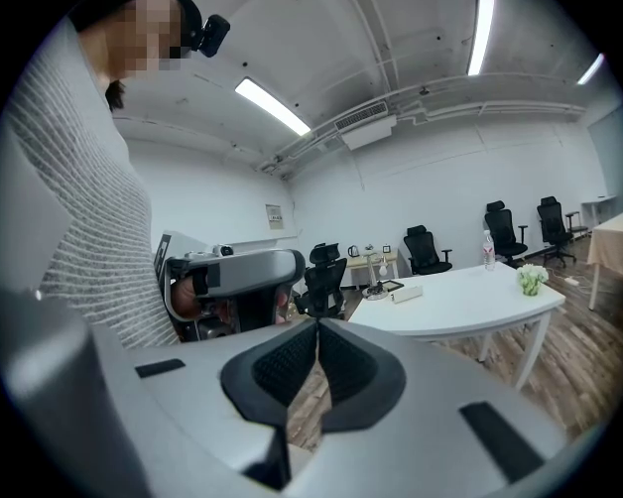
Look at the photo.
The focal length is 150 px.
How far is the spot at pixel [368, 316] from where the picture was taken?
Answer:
0.60 m
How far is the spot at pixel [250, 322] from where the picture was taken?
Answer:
0.13 m
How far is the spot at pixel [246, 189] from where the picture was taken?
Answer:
2.61 m
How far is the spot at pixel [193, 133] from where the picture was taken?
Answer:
1.50 m
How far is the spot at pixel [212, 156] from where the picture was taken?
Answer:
2.07 m
